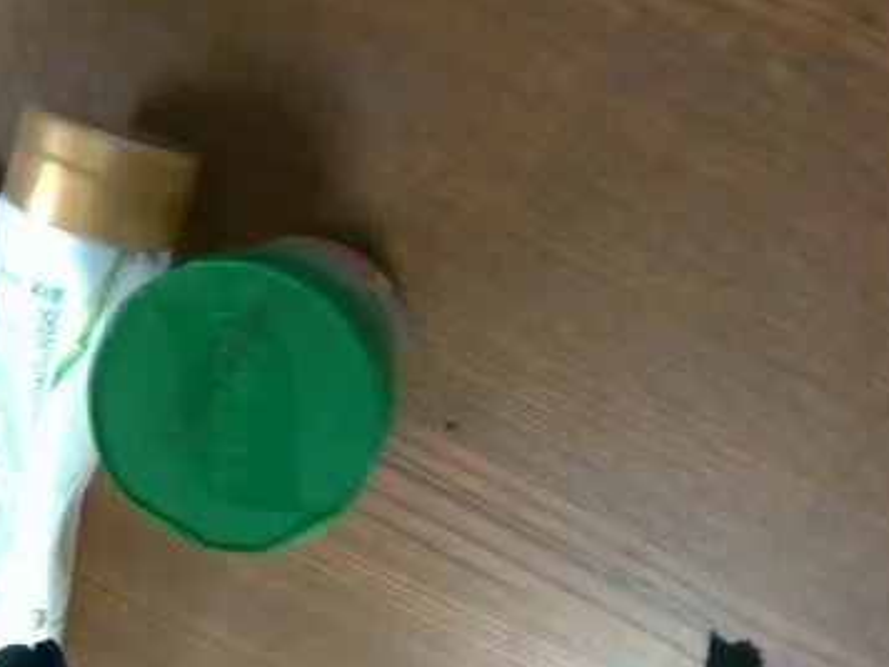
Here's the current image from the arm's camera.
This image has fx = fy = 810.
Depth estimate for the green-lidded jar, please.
0.172 m
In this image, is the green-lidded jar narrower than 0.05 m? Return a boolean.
false
